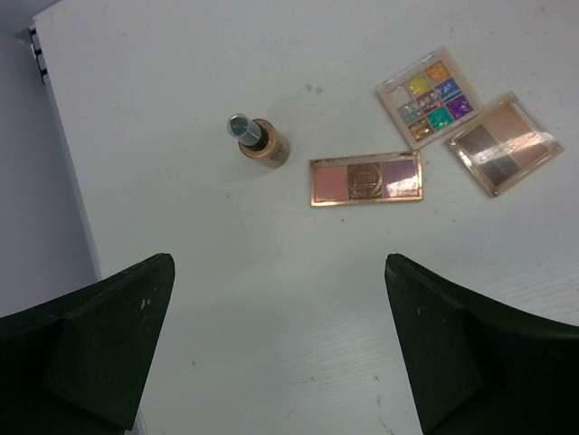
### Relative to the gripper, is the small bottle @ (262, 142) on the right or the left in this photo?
left

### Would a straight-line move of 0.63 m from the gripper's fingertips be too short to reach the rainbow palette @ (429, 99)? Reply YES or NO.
NO

